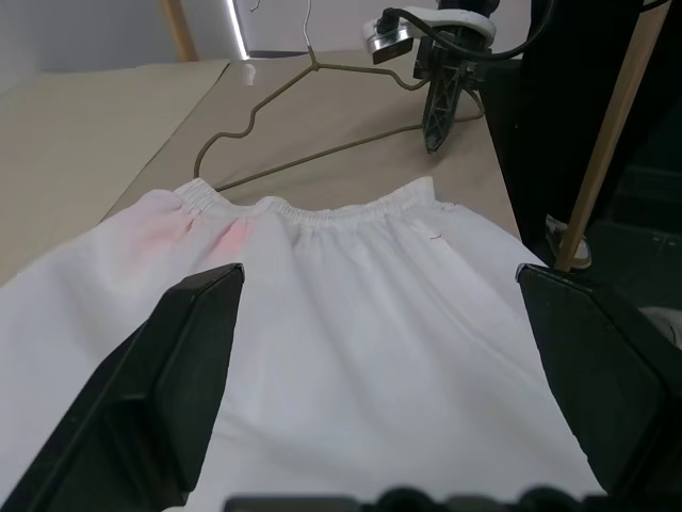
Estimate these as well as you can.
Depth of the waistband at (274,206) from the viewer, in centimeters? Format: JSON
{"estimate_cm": 35.9}
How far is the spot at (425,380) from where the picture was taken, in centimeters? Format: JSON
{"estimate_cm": 23.5}
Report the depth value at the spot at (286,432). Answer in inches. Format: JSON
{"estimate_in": 8.9}
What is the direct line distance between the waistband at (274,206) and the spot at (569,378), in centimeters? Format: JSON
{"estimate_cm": 30.2}
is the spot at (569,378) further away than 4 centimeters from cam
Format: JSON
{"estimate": true}
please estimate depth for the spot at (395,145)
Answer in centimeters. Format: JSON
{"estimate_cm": 44.5}
